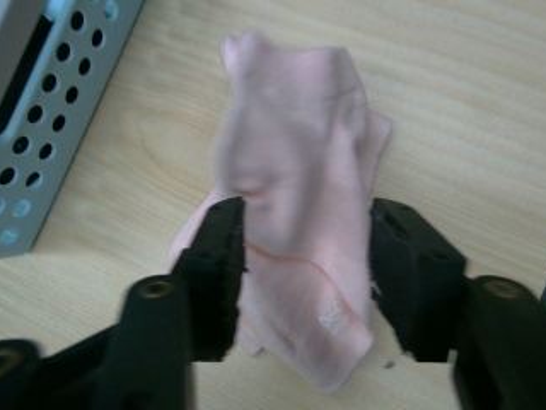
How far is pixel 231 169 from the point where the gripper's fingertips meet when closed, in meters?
0.066

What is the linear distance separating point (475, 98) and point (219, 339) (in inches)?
6.49

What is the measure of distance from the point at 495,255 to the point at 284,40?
5.75 inches

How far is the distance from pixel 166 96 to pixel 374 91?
107 mm

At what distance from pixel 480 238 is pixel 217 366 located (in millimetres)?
141

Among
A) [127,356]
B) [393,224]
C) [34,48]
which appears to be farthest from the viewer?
[34,48]

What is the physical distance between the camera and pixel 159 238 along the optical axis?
0.192 meters

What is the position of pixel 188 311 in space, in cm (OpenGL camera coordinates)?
(-1.5, -1.9, -6.5)

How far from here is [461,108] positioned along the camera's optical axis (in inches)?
6.89

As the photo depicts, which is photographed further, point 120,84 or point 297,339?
point 120,84

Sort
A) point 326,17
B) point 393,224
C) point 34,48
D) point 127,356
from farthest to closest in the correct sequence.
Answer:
point 326,17 → point 34,48 → point 393,224 → point 127,356

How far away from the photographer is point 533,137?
17.0cm

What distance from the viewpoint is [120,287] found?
0.636ft

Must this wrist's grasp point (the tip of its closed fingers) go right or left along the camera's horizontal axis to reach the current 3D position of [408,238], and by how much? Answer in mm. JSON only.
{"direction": "right", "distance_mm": 19}

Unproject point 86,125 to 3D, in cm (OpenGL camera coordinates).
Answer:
(-9.9, 4.2, -19.7)

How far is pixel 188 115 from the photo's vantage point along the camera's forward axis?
0.193 m

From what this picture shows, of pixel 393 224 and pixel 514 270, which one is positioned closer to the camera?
pixel 393 224

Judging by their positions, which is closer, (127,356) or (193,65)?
(127,356)

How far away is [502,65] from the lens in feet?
0.569

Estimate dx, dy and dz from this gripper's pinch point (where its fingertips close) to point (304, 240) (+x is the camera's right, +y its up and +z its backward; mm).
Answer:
(5, -9, -56)

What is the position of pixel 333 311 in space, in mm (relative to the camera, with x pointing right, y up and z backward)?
(28, -48, -168)

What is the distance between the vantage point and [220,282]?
0.073 m

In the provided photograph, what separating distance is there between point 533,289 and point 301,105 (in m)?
0.136

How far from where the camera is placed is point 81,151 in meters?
0.200

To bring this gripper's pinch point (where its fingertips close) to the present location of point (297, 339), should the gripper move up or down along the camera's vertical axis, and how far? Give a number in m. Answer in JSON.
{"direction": "down", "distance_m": 0.054}

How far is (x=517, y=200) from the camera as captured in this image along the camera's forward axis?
0.557ft

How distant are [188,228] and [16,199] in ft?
0.262
